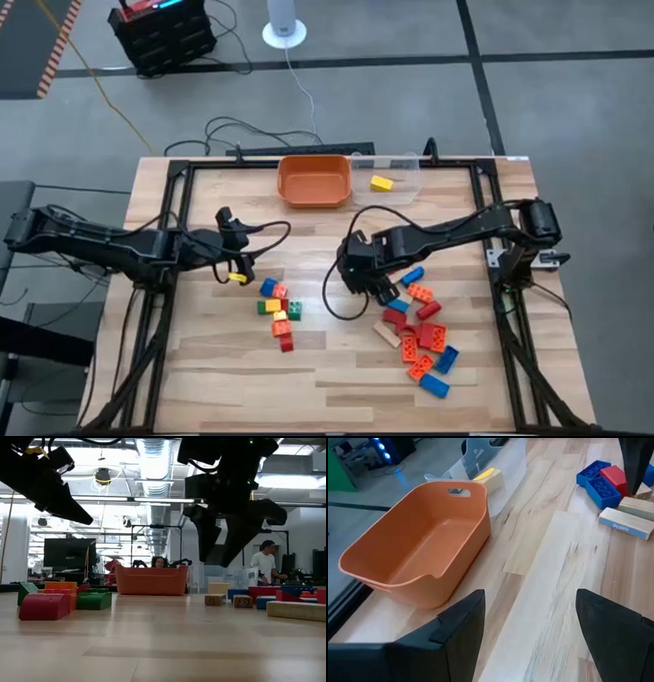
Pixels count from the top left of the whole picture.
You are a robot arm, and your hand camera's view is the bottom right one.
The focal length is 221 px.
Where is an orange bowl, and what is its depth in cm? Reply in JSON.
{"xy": [420, 539], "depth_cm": 39.2}
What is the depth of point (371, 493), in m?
2.523
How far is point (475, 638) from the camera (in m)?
0.085
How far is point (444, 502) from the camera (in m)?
0.390
